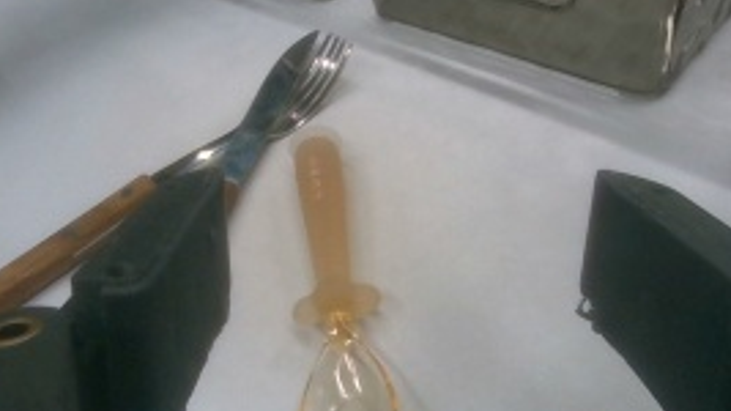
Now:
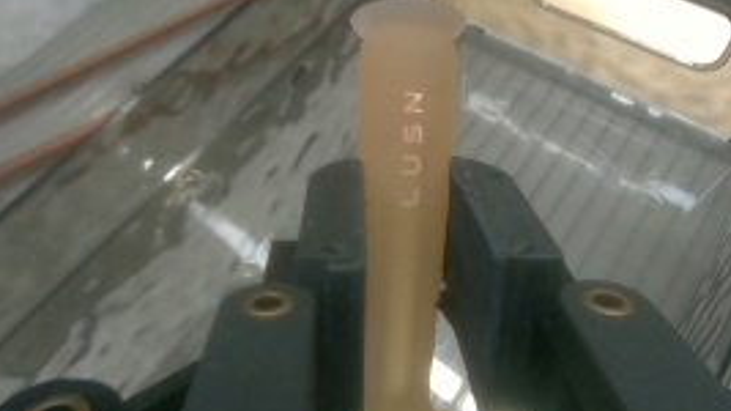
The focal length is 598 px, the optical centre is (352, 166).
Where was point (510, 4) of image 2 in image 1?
out of view
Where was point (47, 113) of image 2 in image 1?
out of view
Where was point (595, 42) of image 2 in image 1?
out of view
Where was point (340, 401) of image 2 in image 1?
on the gripper
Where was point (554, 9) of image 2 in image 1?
out of view
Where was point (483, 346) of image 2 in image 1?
on the gripper
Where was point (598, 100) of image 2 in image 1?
out of view
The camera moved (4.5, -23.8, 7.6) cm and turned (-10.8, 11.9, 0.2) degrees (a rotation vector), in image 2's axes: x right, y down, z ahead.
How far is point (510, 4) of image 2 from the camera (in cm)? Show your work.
Same point in image 1: out of view, so can't triangulate
Depth ≈ 28.2 cm
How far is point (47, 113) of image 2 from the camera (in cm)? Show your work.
Same point in image 1: out of view, so can't triangulate
Depth ≈ 29.8 cm
